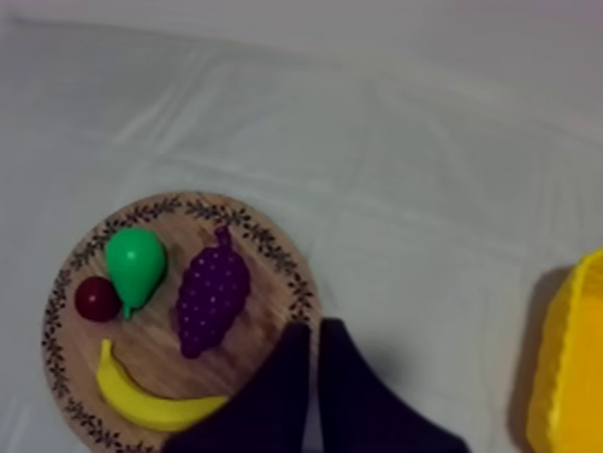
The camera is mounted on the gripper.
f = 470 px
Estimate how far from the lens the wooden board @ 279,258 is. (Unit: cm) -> approximately 47.2 centimetres
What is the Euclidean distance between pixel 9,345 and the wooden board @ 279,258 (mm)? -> approximately 336 millimetres
